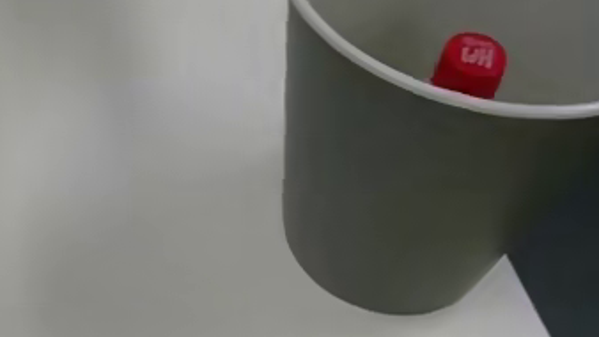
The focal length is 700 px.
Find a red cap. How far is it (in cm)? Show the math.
Location: (463, 62)
Edges: (441, 54), (502, 74)
Span in the image = sqrt((502 - 441)^2 + (74 - 54)^2) = 64 px
Real span: about 2.9 cm
Distance from the camera = focal length * real span / span in the image = 700 * 2.9 / 64 = 31.7 cm
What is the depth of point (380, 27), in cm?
49.0
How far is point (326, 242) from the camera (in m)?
0.450
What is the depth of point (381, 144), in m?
0.336
